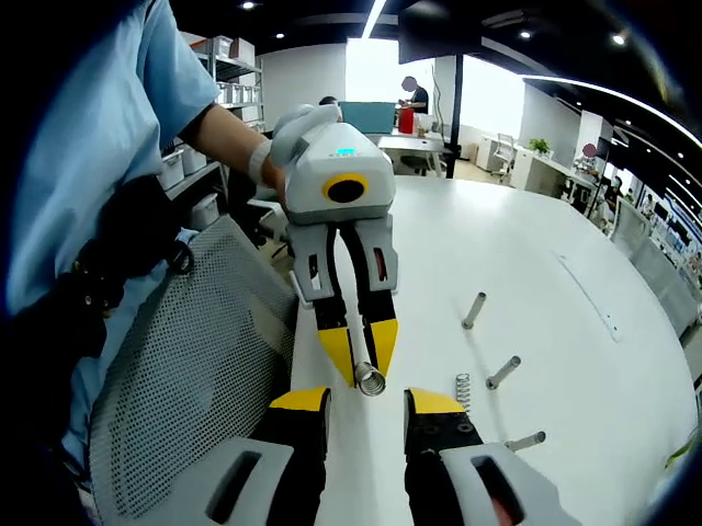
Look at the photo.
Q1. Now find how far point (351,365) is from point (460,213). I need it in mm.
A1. ~530 millimeters.

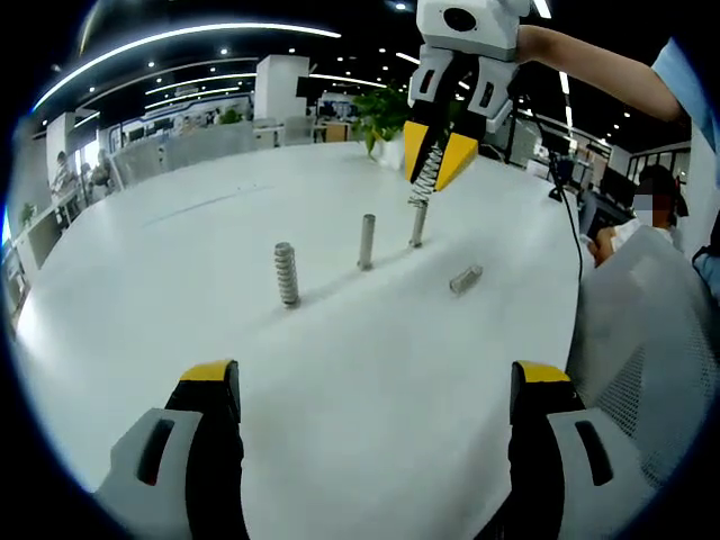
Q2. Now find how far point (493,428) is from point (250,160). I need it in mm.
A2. ~966 millimeters.

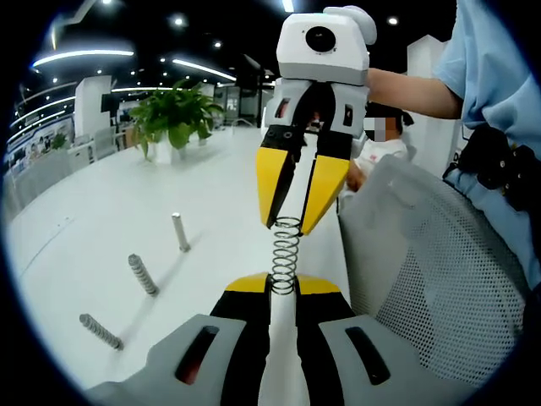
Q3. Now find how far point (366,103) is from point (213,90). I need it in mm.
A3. ~6269 millimeters.

